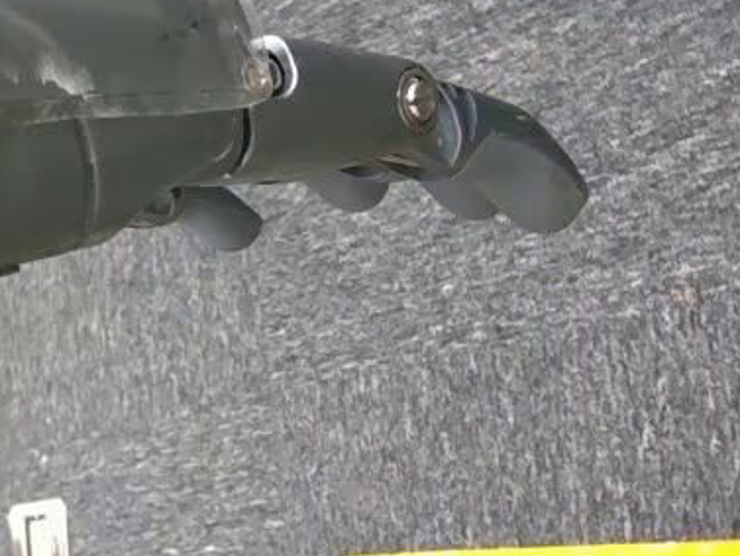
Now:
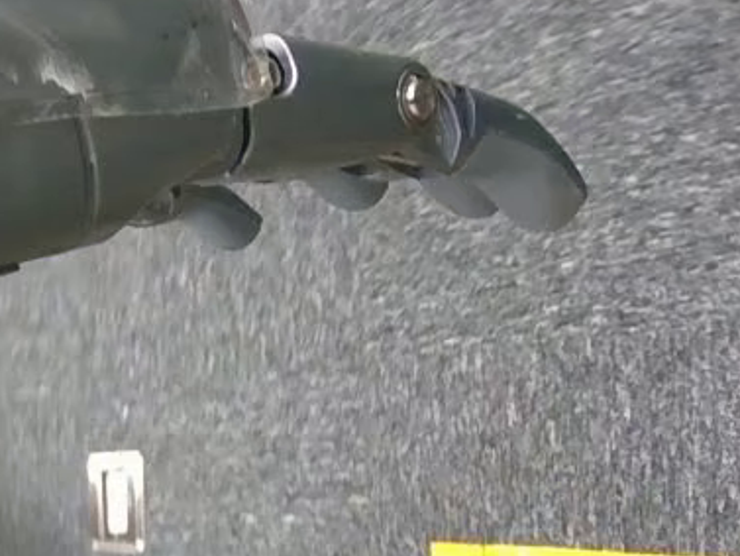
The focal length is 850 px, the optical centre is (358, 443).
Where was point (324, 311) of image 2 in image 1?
[231, 346]
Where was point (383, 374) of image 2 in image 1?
[289, 401]
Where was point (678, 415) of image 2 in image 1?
[555, 416]
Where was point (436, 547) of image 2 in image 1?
out of view
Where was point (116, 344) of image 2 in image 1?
[33, 395]
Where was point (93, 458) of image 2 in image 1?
[15, 508]
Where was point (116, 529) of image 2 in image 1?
out of view
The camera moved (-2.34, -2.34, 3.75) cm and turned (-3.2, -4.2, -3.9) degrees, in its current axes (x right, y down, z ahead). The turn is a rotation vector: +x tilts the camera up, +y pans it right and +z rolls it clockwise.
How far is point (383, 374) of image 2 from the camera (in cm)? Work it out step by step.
Same point in image 1: (289, 401)
Lens distortion: small
Without the rotation = (289, 401) rotated by (3.2, 4.2, 3.9) degrees = (356, 351)
Parallax in x = 356 - 383 = -27 px
Pixels from centre = 356 - 358 = -2 px
Depth = (focal length * move right - pixels from centre * move ahead) / parallax = (850 * (-2.34) - (-2) * 3.75) / (-27) = (-1989 - (-7.5)) / (-27) = -1981.5 / (-27) = 73.4 cm
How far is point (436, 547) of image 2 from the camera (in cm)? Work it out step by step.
Same point in image 1: out of view, so can't triangulate
Estimated depth: about 68.7 cm
